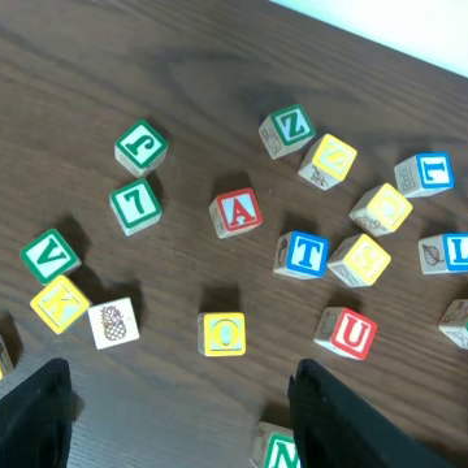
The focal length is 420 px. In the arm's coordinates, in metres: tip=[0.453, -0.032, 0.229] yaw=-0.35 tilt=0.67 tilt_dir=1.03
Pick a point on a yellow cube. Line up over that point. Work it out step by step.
Yellow cube: at (61, 303)
Spot straight below the gripper: (133, 339)
Error right in the picture ~ -0.050 m
Error up in the picture ~ 0.024 m
Picture right, in the arm's axes = (cos(yaw), sin(yaw)) = (cos(-0.35), sin(-0.35)) = (0.939, -0.343)
Picture up, in the arm's axes = (-sin(yaw), cos(yaw)) = (0.343, 0.939)
Move = error right * picture right + error up * picture up = -0.050 * (0.939, -0.343) + 0.024 * (0.343, 0.939) = (-0.039, 0.040) m
Target = tip + move = (0.453, -0.032) + (-0.039, 0.040) = (0.414, 0.008) m
Length of the move = sqrt((-0.039)**2 + 0.040**2) = 0.056 m
Lined up before the move (within 0.02 m)? 0.056 >= 0.02, so no
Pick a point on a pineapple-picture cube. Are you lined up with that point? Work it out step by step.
Pineapple-picture cube: at (111, 316)
Spot straight below the gripper: (133, 339)
Error right in the picture ~ -0.015 m
Error up in the picture ~ 0.016 m
Picture right, in the arm's axes = (cos(yaw), sin(yaw)) = (cos(-0.35), sin(-0.35)) = (0.939, -0.343)
Picture up, in the arm's axes = (-sin(yaw), cos(yaw)) = (0.343, 0.939)
Move = error right * picture right + error up * picture up = -0.015 * (0.939, -0.343) + 0.016 * (0.343, 0.939) = (-0.009, 0.020) m
Target = tip + move = (0.453, -0.032) + (-0.009, 0.020) = (0.444, -0.012) m
Length of the move = sqrt((-0.009)**2 + 0.020**2) = 0.022 m
Lined up (within 0.02 m)? 0.022 >= 0.02, so no
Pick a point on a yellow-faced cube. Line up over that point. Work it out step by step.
Yellow-faced cube: at (381, 209)
Spot straight below the gripper: (133, 339)
Error right in the picture ~ 0.192 m
Error up in the picture ~ 0.100 m
Picture right, in the arm's axes = (cos(yaw), sin(yaw)) = (cos(-0.35), sin(-0.35)) = (0.939, -0.343)
Picture up, in the arm's axes = (-sin(yaw), cos(yaw)) = (0.343, 0.939)
Move = error right * picture right + error up * picture up = 0.192 * (0.939, -0.343) + 0.100 * (0.343, 0.939) = (0.215, 0.028) m
Target = tip + move = (0.453, -0.032) + (0.215, 0.028) = (0.668, -0.004) m
Length of the move = sqrt(0.215**2 + 0.028**2) = 0.217 m
Lined up before the move (within 0.02 m)? 0.217 >= 0.02, so no
